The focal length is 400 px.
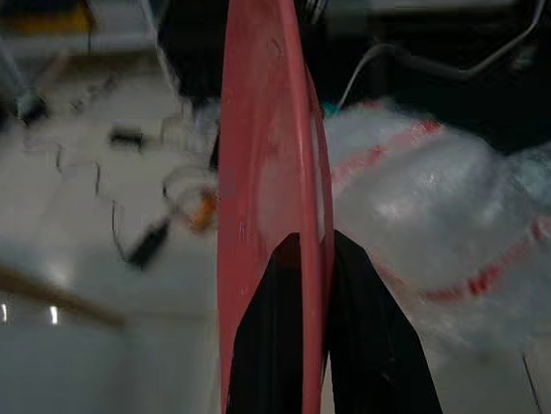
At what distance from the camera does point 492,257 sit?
2.337 ft

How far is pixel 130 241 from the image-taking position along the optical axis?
40.60 inches

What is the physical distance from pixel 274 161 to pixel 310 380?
0.10m

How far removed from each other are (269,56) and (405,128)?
0.74 m

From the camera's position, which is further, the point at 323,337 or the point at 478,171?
the point at 478,171

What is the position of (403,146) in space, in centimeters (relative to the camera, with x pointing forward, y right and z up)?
(78.8, 25.1, 11.9)

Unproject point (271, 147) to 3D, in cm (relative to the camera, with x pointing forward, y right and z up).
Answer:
(16.0, -0.2, 2.4)

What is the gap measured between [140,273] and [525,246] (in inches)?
32.55

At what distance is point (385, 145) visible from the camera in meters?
0.81

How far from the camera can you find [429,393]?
6.5 centimetres

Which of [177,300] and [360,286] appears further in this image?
[177,300]

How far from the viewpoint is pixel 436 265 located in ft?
2.22

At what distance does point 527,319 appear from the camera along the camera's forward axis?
78.4 cm

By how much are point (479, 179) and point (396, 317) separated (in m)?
0.65

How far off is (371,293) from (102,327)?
0.95m

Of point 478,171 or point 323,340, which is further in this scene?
point 478,171

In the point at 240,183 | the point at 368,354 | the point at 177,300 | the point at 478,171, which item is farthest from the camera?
the point at 177,300

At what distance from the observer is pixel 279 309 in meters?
0.07

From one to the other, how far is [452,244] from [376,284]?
64.3 cm

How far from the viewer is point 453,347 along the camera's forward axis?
786mm

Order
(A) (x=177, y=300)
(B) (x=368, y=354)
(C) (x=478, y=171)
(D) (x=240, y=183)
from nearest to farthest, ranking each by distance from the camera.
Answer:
(B) (x=368, y=354) → (D) (x=240, y=183) → (C) (x=478, y=171) → (A) (x=177, y=300)

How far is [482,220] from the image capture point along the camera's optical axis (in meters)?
0.67

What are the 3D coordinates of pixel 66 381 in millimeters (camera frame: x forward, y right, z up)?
(844, -441, -367)
